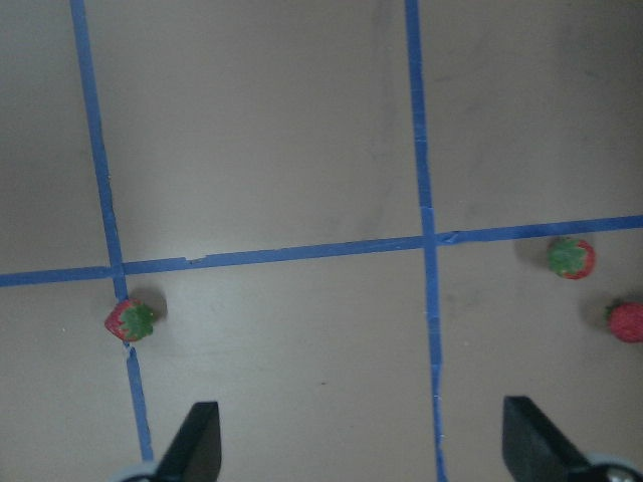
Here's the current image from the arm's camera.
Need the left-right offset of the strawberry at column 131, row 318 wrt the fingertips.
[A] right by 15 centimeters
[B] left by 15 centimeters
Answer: B
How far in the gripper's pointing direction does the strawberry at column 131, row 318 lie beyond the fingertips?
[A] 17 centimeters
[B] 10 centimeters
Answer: A
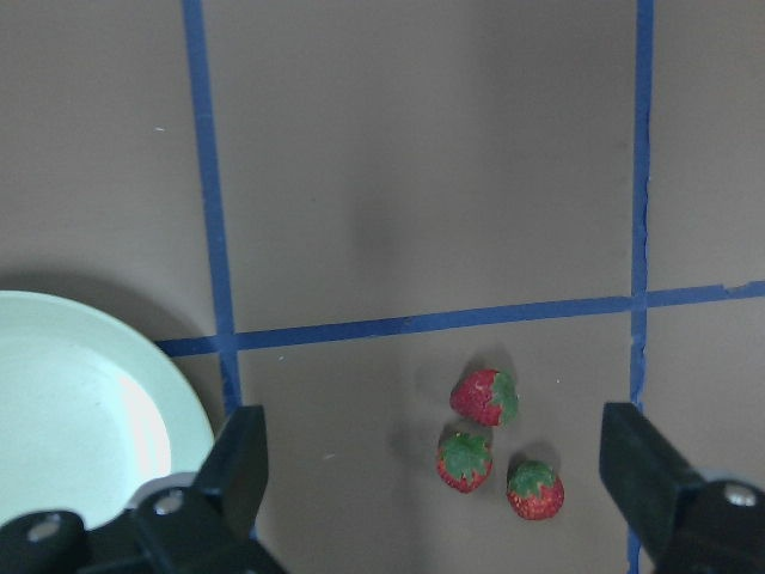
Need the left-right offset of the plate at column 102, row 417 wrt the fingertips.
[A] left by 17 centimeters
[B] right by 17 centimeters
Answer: A
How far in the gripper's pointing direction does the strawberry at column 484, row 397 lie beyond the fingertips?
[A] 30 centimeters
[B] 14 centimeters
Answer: B
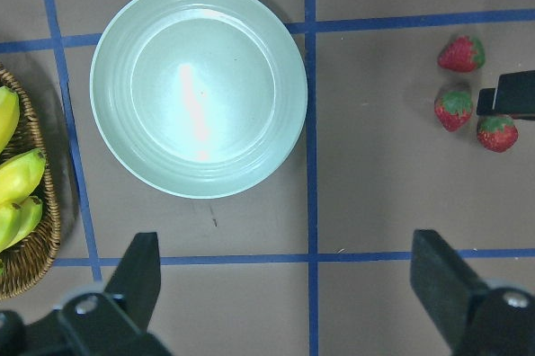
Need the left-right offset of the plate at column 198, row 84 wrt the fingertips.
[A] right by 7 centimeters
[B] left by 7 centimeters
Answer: B
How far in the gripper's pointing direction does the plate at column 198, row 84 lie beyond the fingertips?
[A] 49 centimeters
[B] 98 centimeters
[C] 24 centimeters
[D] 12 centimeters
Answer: C
